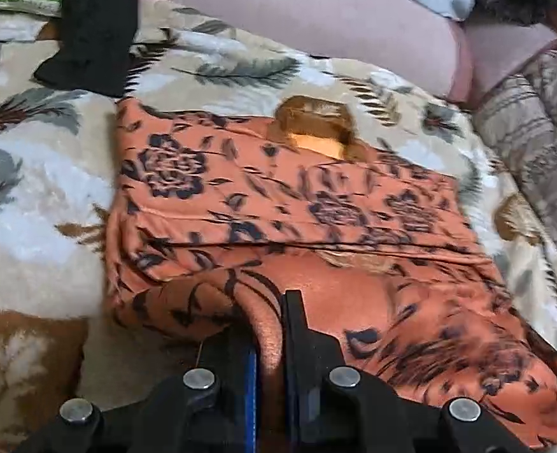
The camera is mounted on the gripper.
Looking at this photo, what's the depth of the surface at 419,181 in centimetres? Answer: 52.5 centimetres
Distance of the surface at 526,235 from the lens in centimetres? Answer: 55.6 centimetres
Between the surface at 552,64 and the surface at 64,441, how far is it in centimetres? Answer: 107.1 centimetres
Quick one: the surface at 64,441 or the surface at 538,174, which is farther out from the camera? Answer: the surface at 538,174
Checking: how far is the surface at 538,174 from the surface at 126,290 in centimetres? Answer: 82.4 centimetres
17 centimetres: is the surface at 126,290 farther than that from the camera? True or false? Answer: true
